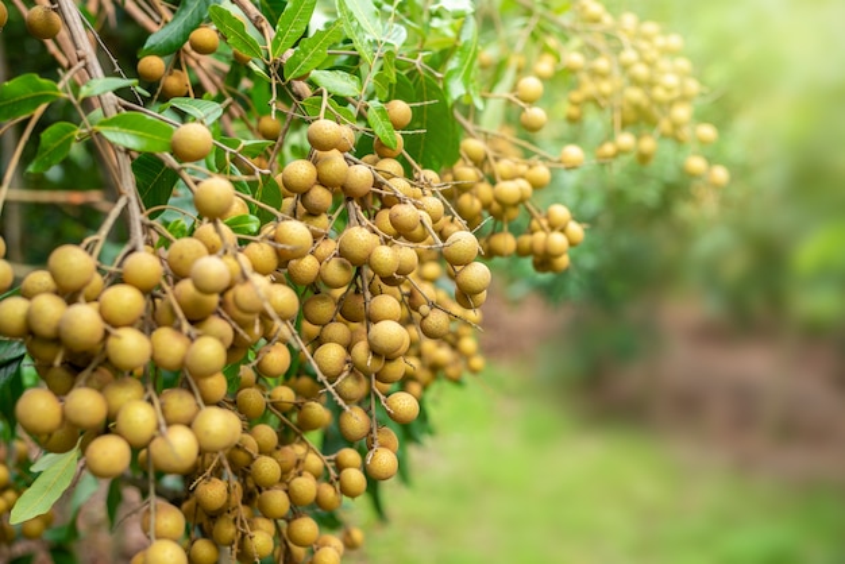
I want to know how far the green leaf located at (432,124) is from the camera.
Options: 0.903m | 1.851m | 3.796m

0.903m

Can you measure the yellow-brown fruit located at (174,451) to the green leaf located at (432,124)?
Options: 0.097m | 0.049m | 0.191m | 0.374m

0.374m

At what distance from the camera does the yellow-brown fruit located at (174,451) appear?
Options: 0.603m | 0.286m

0.603m

